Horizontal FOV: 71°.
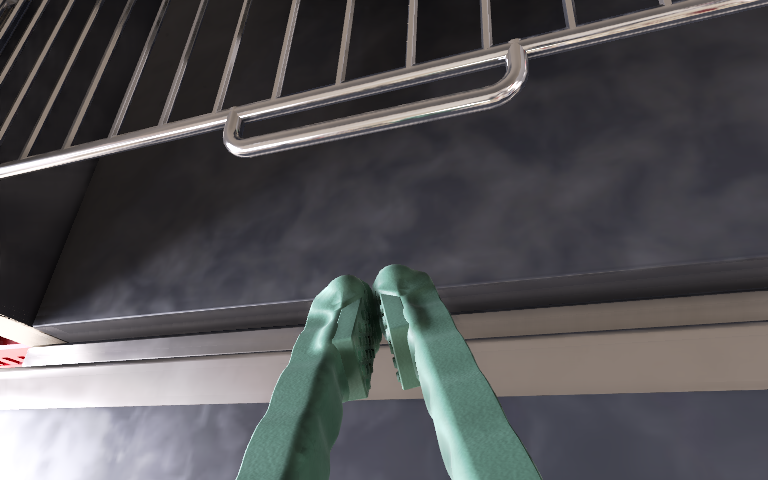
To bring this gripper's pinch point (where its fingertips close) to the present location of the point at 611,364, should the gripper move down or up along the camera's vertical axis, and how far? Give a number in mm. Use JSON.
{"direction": "down", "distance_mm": 31}

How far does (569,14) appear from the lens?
190 mm

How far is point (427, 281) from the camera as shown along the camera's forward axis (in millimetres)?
159

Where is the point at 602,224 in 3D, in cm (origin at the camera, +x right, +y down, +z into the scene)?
(11.9, -0.8, 29.2)

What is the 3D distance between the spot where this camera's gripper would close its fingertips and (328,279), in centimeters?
16.9

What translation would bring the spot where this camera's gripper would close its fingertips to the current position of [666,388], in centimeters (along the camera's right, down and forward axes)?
(11.7, 3.8, 4.7)

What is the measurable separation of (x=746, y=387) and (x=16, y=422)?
0.394m

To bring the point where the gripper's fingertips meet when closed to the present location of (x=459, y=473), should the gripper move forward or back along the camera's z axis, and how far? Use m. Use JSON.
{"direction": "back", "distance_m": 0.088}

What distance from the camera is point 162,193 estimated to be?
0.438 metres

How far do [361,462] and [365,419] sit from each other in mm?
19

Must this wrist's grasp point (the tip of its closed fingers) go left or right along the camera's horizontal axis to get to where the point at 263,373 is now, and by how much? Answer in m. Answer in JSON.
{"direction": "left", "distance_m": 0.063}

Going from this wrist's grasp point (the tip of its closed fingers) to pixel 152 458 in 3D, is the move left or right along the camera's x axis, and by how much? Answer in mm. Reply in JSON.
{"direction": "left", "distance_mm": 121}

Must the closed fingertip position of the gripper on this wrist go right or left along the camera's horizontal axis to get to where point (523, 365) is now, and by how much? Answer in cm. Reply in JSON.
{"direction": "right", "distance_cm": 6.6}

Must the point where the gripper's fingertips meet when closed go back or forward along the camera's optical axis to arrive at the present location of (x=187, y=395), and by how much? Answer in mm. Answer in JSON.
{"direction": "forward", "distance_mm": 128}

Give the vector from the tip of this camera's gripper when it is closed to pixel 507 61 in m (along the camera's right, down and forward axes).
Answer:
(0.046, -0.086, 0.019)

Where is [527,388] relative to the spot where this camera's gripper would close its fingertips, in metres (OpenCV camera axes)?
(0.066, 0.044, 0.066)

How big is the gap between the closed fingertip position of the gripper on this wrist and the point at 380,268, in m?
0.156

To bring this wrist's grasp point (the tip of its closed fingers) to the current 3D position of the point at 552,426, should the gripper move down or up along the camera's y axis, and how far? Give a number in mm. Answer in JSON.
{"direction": "down", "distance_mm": 56}

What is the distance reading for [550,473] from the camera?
21.7 cm
